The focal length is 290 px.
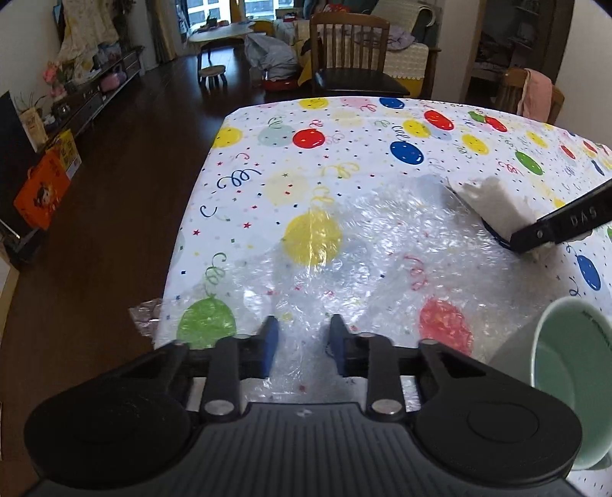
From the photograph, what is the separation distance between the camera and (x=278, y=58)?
1764 mm

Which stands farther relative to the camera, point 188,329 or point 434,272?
point 434,272

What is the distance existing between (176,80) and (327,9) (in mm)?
1861

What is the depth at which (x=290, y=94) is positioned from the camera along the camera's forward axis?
6.443 ft

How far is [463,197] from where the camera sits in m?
0.231

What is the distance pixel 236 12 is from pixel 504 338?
448.5cm

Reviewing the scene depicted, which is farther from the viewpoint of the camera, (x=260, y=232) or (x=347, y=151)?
(x=347, y=151)

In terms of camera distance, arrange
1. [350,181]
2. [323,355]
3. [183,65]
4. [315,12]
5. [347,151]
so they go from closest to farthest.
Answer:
[323,355] < [350,181] < [347,151] < [315,12] < [183,65]

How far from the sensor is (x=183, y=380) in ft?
0.243

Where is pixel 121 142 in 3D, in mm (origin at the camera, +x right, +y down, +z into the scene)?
(-1374, -839, 1723)

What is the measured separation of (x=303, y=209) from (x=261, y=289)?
0.257 ft

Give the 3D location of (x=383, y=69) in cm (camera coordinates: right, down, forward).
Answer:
(45.5, -105.0, 134.2)

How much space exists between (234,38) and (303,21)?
2.433 feet

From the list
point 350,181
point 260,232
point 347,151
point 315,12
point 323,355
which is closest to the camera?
point 323,355

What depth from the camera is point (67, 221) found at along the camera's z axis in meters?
1.240

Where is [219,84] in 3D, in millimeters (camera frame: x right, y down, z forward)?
(-787, -1583, 2259)

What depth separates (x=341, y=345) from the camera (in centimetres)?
10.1

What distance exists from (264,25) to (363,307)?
4.046 m

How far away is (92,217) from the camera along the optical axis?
1241mm

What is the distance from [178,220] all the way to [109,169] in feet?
2.826

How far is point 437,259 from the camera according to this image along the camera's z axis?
0.195 metres

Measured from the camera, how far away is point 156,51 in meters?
2.938

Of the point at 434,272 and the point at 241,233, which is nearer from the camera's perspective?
the point at 434,272
